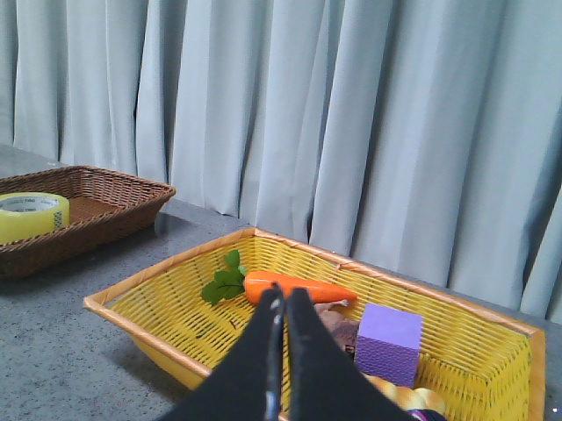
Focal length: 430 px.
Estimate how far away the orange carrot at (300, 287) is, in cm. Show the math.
Actual size: about 12.3 cm
Edges: (244, 287), (342, 287)
Apparent size = 342 - 244 = 98 px
Distance = focal length * actual size / apparent size = 430 * 12.3 / 98 = 54.0 cm
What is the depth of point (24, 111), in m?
1.082
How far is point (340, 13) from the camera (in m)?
0.666
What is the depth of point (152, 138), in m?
0.892
